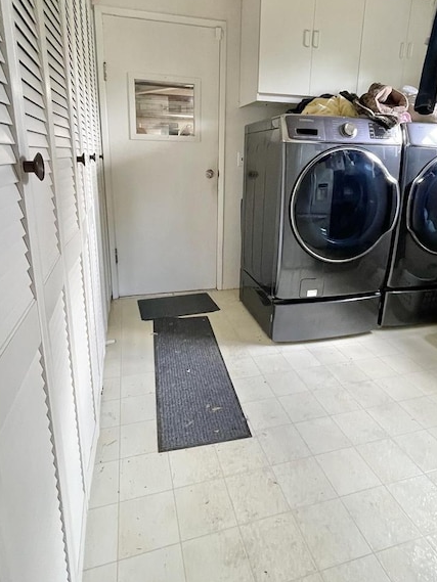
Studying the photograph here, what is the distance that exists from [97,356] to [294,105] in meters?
2.08

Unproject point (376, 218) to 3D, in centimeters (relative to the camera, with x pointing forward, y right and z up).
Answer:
(196, 94, 44)

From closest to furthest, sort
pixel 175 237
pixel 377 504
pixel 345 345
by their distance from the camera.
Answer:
pixel 377 504, pixel 345 345, pixel 175 237

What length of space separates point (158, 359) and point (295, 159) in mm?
1359

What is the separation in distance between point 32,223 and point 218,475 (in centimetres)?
113

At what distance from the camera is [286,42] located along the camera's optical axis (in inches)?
76.3

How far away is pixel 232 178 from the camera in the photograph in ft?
8.63

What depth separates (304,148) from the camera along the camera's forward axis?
5.70ft

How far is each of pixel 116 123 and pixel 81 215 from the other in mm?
1379

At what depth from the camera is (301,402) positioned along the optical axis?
1.72 meters

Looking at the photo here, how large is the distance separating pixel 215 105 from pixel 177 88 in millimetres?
297

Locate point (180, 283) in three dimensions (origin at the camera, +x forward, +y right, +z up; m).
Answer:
(2.86, -0.31, 0.08)

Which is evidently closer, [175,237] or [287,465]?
[287,465]

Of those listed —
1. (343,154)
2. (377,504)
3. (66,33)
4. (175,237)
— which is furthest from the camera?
(175,237)

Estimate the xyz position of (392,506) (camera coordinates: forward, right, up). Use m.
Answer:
(1.24, 0.60, -0.72)

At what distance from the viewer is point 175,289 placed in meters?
2.87

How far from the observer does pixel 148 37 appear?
2.17 metres

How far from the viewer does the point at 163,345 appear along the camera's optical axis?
2.18 metres

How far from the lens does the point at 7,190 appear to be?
537mm

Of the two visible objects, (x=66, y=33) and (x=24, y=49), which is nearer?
(x=24, y=49)

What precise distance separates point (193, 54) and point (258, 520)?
267cm

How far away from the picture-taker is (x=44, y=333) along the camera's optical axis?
72 centimetres

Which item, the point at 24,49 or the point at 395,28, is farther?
the point at 395,28
